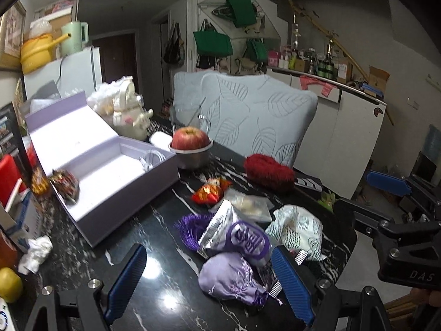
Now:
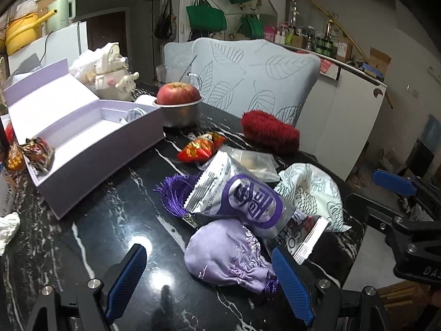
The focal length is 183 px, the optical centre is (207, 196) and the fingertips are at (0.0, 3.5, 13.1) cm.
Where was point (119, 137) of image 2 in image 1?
[142, 182]
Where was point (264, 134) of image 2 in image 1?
[263, 177]
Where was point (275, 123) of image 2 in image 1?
[273, 167]
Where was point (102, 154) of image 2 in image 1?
[128, 195]
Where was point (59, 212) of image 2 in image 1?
[92, 240]
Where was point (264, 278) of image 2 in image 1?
[254, 294]
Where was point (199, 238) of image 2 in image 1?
[209, 266]
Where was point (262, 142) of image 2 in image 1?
[262, 183]
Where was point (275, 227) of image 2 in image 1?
[264, 258]
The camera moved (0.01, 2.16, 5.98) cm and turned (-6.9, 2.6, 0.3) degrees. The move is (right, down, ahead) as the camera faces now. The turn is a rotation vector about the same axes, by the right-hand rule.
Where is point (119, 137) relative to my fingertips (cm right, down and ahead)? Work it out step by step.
Match in image 1: (142, 182)
Lens distortion: too large to triangulate
Estimated depth ≈ 21.7 cm
Right of the camera ≈ -11.9 cm
Down from the camera ≈ -8.0 cm
From the fingertips = (right, down, depth) - fingertips = (-11.9, -8.0, 21.7) - (0.0, 3.5, 13.1) = (-11.9, -11.5, 8.6) cm
Between the fingers? no
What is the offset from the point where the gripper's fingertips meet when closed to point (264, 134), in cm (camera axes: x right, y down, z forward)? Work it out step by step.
Match in image 1: (263, 177)
Lens distortion: too large to triangulate
Estimated depth ≈ 26.3 cm
Right of the camera ≈ 8.9 cm
Down from the camera ≈ -9.6 cm
From the fingertips = (right, down, depth) - fingertips = (8.9, -9.6, 26.3) - (0.0, 3.5, 13.1) = (8.9, -13.1, 13.2) cm
Between the fingers? no
